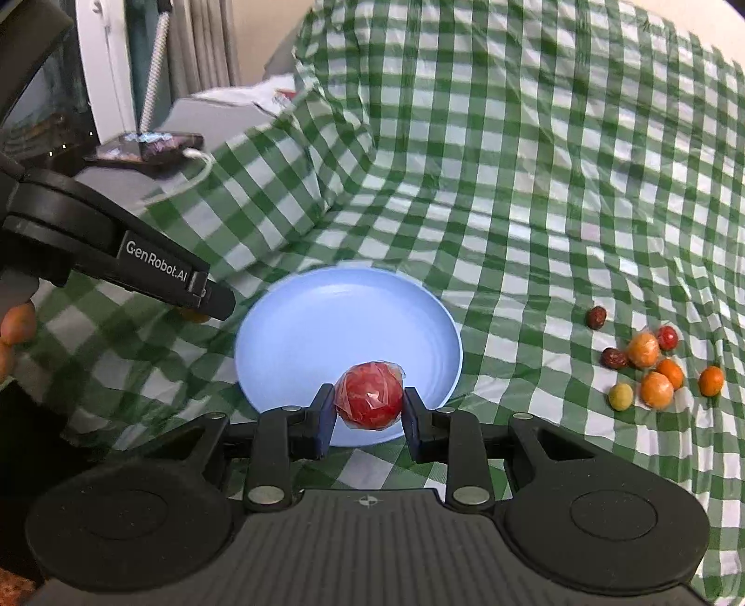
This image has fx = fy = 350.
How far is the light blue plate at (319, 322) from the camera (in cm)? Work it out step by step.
Physical size ≈ 20.2 cm
Edges: (236, 339), (459, 335)
Size in the image = sqrt((459 - 236)^2 + (339 - 335)^2) = 223 px
Distance from the camera = focal length * physical size / size in the image = 350 * 20.2 / 223 = 31.7 cm
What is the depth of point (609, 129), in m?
0.424
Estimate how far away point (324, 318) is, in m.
0.345
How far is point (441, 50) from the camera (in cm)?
46.5
